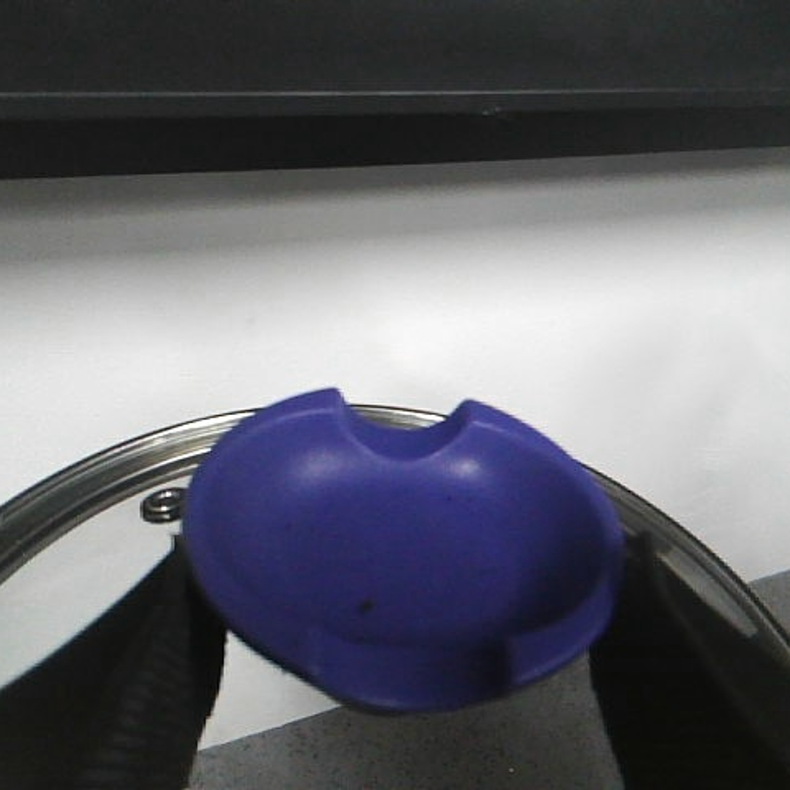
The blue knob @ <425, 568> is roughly 5.4 cm across.
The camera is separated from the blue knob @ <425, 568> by 11.7 cm.
